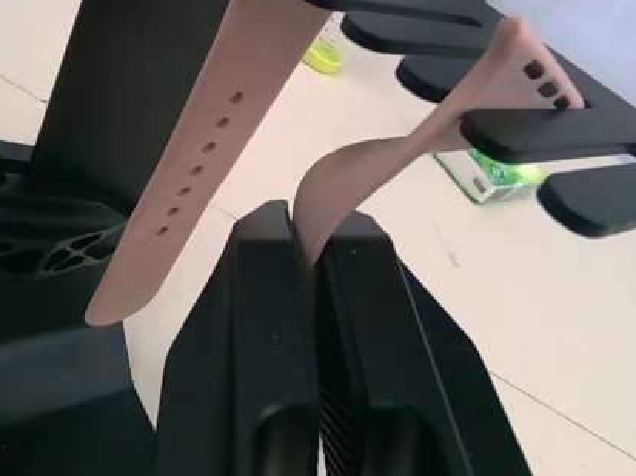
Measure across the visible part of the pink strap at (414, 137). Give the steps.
Physical size ≈ 3.5 cm
Opposite edges: (293, 208), (553, 58)
Size in the image = sqrt((553 - 293)^2 + (208 - 58)^2) = 300 px
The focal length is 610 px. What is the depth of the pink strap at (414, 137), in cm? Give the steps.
Depth = focal length * physical size / size in the image = 610 * 3.5 / 300 = 7.1 cm
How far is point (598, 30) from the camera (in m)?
0.744
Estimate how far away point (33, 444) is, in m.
0.189
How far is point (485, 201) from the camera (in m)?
0.434
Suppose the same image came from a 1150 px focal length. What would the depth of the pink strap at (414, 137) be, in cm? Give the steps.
Depth = focal length * physical size / size in the image = 1150 * 3.5 / 300 = 13.4 cm
